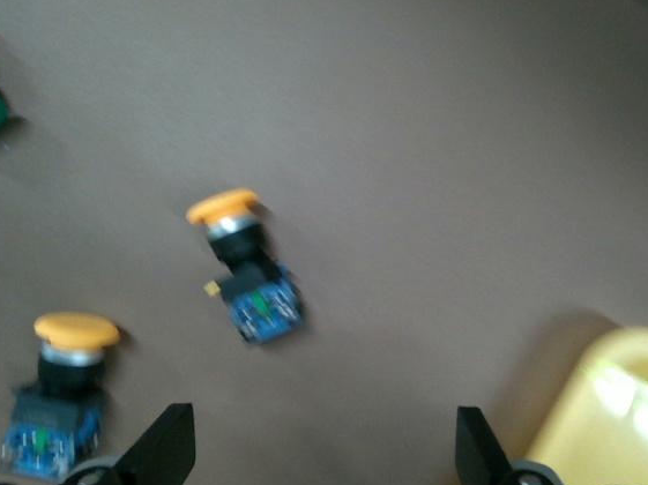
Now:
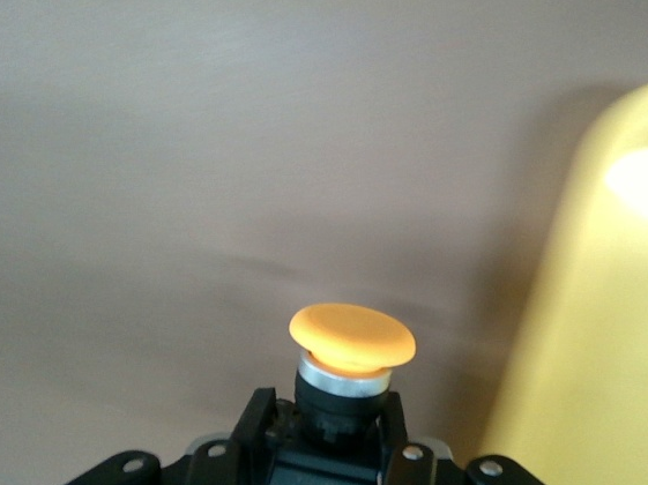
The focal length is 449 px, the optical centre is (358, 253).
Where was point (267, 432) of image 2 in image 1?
on the gripper
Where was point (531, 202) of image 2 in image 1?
[538, 380]
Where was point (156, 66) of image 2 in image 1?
[301, 200]
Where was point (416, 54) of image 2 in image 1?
[485, 253]
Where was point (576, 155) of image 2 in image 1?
[576, 355]
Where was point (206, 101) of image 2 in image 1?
[328, 235]
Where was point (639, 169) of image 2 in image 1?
[616, 378]
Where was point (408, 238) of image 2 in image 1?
[443, 381]
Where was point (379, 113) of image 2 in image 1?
[449, 284]
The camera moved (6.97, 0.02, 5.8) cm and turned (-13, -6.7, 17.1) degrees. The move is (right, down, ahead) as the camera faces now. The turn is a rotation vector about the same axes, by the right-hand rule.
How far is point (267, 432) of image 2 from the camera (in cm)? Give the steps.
Same point in image 1: it moves with the camera, so can't triangulate
Estimated depth ≈ 13.4 cm
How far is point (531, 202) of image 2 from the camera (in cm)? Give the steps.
Same point in image 1: (538, 380)
Lens distortion: small
Corrected for the turn = (538, 380) rotated by (13, 6.7, -17.1) degrees = (612, 213)
Parallax in x = 612 - 531 = 81 px
Pixels from centre = 612 - 358 = 254 px
Depth = (focal length · move right - pixels from centre · move ahead) / parallax = (449 · 6.97 - 254 · 5.8) / 81 = (3129.53 - 1473.2) / 81 = 1656.33 / 81 = 20.4 cm
